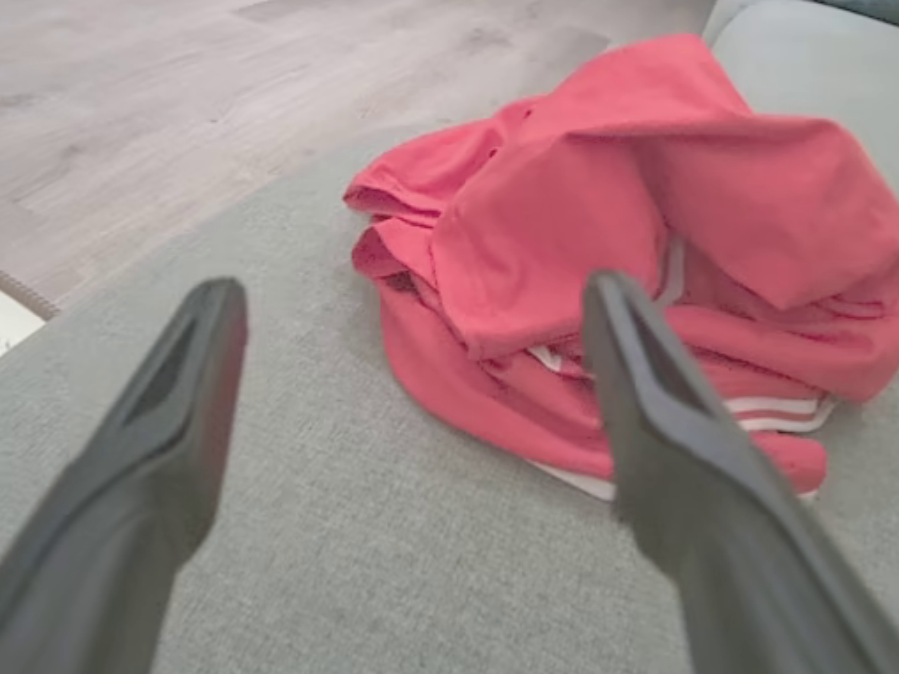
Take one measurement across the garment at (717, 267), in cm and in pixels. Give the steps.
True size ≈ 19.0 cm
Endpoints: (417, 402), (889, 191)
Size in pixels = √((889 − 417)² + (402 − 191)²) = 517 px
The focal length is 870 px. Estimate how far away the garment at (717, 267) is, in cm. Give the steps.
Depth = focal length × true size / size in pixels = 870 × 19.0 / 517 = 32.0 cm
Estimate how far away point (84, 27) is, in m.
1.602
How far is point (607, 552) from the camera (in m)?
0.270
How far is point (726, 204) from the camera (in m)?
0.310
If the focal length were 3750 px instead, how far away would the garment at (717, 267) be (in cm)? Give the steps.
Depth = focal length × true size / size in pixels = 3750 × 19.0 / 517 = 137.8 cm
